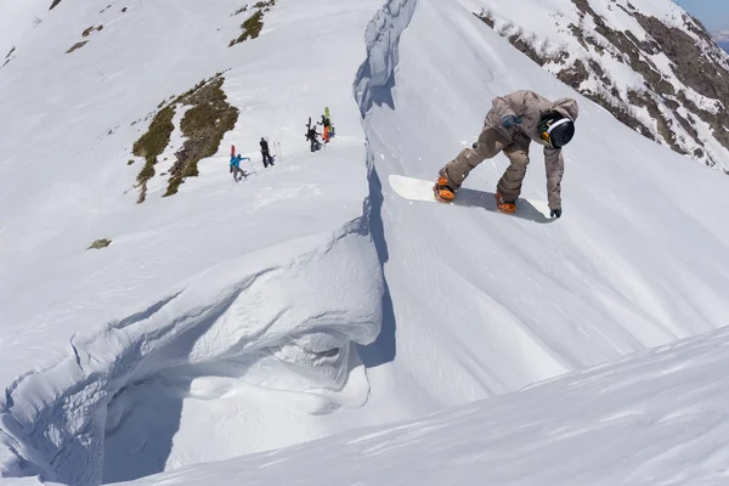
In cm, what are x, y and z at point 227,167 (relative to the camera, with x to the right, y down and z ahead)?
(-241, -134, 1123)

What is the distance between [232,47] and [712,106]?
2219 inches

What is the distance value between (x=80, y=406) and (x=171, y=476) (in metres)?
1.58

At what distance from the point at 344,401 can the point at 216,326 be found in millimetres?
2055

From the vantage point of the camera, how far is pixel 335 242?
321 inches

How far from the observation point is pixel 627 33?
60531 millimetres

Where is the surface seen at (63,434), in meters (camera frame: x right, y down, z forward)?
(-2.64, 1.68, 5.61)

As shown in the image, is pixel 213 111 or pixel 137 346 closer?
pixel 137 346

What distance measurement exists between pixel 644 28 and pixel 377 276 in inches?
2544

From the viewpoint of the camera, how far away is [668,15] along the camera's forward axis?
68812 mm

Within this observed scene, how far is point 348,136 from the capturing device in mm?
11398

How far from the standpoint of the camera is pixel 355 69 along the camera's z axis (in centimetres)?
1391

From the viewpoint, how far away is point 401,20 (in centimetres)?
1909

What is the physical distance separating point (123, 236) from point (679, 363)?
7.12 metres

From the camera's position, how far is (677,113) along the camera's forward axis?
187 feet

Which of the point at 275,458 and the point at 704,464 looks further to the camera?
the point at 275,458

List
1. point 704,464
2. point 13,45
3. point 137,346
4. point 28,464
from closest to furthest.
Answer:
point 704,464 < point 28,464 < point 137,346 < point 13,45

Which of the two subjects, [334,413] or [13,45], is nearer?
[334,413]

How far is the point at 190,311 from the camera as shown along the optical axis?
6.99 m

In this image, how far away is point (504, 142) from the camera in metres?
11.3

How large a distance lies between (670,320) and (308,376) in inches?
410

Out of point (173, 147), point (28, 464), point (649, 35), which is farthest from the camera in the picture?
point (649, 35)

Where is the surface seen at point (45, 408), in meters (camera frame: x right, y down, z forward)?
(-2.71, 1.41, 5.43)
